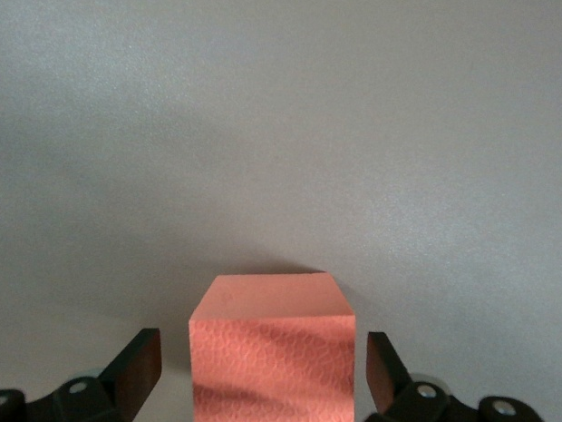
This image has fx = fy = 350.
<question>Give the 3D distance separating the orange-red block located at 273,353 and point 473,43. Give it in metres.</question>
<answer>0.180m</answer>
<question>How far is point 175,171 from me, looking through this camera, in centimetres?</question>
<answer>17.9cm</answer>
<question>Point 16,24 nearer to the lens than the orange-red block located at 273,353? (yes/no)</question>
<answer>no</answer>
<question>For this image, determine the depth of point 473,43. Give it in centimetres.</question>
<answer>17.9cm</answer>
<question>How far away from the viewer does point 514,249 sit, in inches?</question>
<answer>7.4in</answer>
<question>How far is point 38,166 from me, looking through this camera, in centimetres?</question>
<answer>17.7cm</answer>
